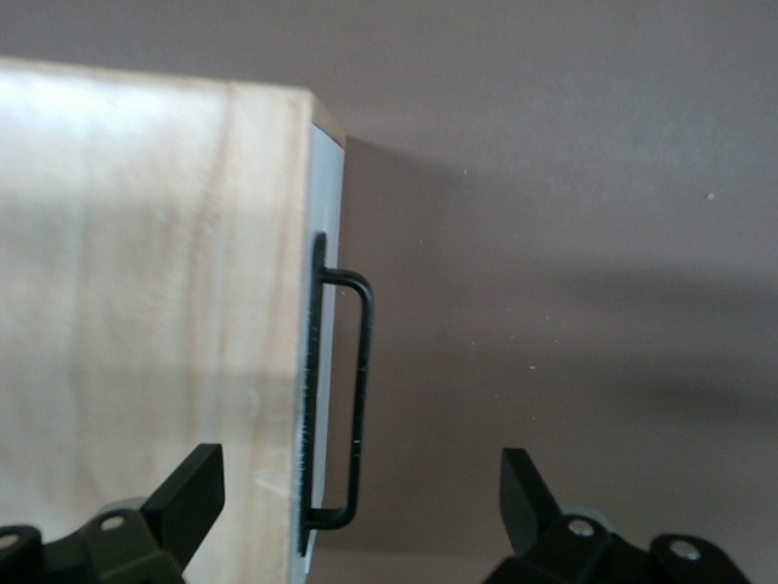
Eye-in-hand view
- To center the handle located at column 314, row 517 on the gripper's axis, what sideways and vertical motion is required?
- 3.8 cm to the left, 8.4 cm down
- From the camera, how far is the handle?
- ~28.8 cm
